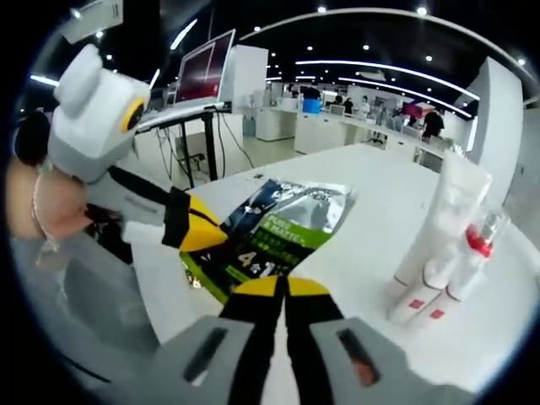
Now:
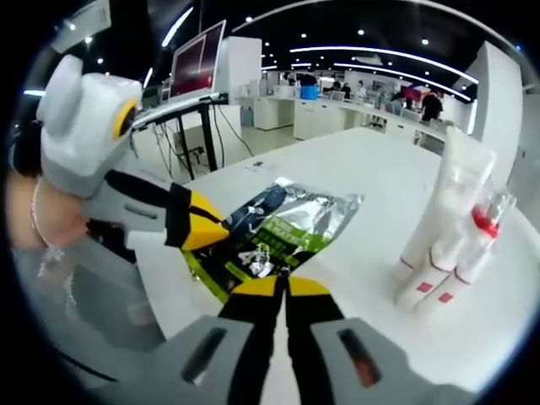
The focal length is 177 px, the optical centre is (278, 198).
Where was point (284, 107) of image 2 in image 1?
[286, 119]
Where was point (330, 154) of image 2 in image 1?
[329, 170]
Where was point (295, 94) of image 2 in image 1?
[298, 107]
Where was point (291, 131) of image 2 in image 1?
[292, 143]
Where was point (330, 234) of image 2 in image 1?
moved
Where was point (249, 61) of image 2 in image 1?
[254, 70]
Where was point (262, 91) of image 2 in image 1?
[266, 102]
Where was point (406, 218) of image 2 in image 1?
[402, 235]
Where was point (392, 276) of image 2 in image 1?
[386, 292]
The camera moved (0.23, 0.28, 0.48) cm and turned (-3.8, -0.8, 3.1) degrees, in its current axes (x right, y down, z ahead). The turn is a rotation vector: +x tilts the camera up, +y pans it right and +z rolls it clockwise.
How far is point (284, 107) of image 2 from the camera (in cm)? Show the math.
Same point in image 1: (286, 119)
Lens distortion: too large to triangulate
Estimated depth ≈ 344.7 cm
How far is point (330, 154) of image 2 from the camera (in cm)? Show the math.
Same point in image 1: (329, 170)
Lens distortion: small
With the camera's turn undone = (329, 170) rotated by (3.8, 0.8, -3.1) degrees = (330, 155)
Parallax in y = 155 - 154 = 1 px, too small to triangulate
Estimated depth ≈ 50.8 cm
